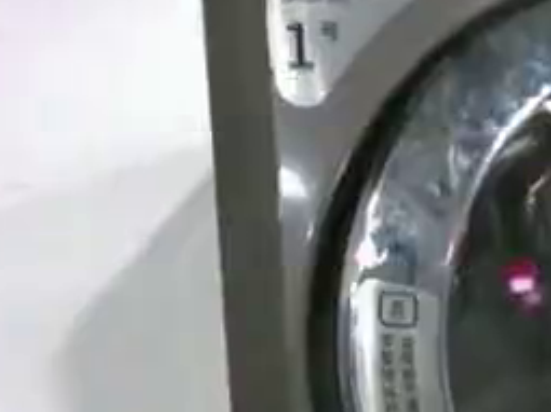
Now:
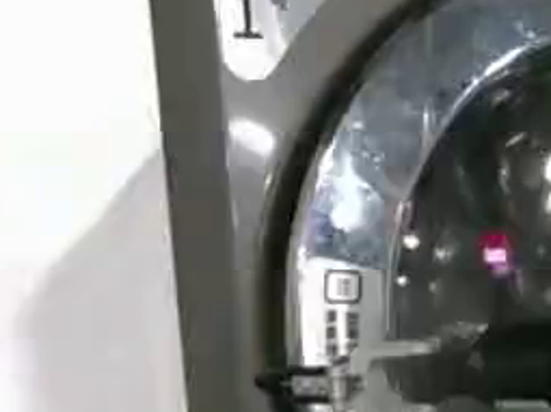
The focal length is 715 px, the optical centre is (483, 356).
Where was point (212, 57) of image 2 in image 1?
[265, 87]
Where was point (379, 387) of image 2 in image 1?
[433, 411]
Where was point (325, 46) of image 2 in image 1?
[376, 76]
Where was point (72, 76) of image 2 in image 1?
[115, 120]
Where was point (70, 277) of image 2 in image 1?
[107, 314]
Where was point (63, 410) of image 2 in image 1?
out of view
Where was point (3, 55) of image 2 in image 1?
[51, 100]
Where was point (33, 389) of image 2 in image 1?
out of view
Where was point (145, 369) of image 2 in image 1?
[178, 406]
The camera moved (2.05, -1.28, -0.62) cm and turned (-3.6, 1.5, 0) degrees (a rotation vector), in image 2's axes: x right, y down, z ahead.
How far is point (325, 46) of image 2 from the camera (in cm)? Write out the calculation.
Match in image 1: (376, 76)
Lens distortion: small
With the camera's turn undone = (376, 76) rotated by (3.6, -1.5, 0) degrees = (354, 21)
Disparity in x = 354 - 325 = 29 px
Pixels from centre = 354 - 483 = -129 px
Depth = (focal length × move right - pixels from centre × move ahead) / disparity = (715 × 2.05 - (-129) × (-0.62)) / 29 = (1465.75 - 79.98) / 29 = 1385.77 / 29 = 47.8 cm
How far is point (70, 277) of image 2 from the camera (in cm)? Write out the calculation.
Match in image 1: (107, 314)
Lens distortion: small
With the camera's turn undone = (107, 314) rotated by (3.6, -1.5, 0) degrees = (81, 268)
Disparity in x = 81 - 70 = 11 px
Pixels from centre = 81 - 483 = -402 px
Depth = (focal length × move right - pixels from centre × move ahead) / disparity = (715 × 2.05 - (-402) × (-0.62)) / 11 = (1465.75 - 249.24) / 11 = 1216.51 / 11 = 110.6 cm
